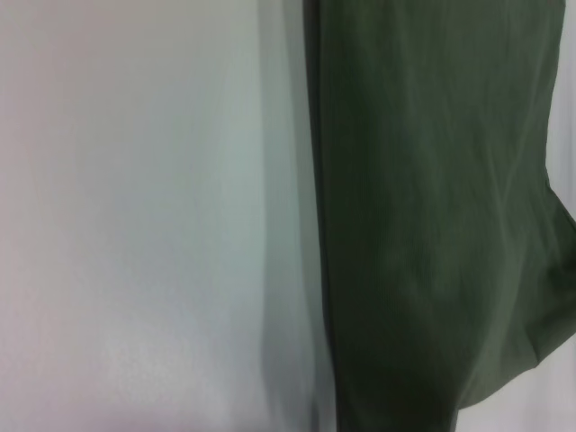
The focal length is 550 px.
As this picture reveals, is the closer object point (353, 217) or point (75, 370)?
point (75, 370)

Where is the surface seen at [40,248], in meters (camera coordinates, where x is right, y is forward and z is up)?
(-0.049, 0.112, -0.006)

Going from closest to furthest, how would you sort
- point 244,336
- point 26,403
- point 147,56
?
point 26,403 < point 147,56 < point 244,336

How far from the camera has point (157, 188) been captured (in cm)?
13.6

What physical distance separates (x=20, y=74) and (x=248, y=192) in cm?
7.2

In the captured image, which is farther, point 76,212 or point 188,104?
point 188,104

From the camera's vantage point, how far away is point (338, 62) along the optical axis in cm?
18.1

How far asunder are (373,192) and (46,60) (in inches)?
4.33

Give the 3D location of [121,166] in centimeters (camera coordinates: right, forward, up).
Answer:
(-3.7, 12.7, 1.2)

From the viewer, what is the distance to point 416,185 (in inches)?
7.41

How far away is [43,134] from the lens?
0.113 metres

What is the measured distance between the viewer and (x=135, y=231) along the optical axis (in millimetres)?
130

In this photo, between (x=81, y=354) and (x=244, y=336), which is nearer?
(x=81, y=354)

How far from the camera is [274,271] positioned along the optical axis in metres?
0.175

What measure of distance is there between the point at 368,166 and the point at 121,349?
10.0 cm

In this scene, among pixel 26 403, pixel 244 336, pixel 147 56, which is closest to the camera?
pixel 26 403

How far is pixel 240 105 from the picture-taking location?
161mm

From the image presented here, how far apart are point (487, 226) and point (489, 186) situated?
1.9 cm

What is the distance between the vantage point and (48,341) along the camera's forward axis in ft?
0.372

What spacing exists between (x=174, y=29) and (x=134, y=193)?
0.044m

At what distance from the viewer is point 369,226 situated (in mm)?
188

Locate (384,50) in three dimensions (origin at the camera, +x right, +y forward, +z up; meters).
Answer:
(0.034, 0.182, 0.056)

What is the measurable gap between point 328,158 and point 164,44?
0.237ft
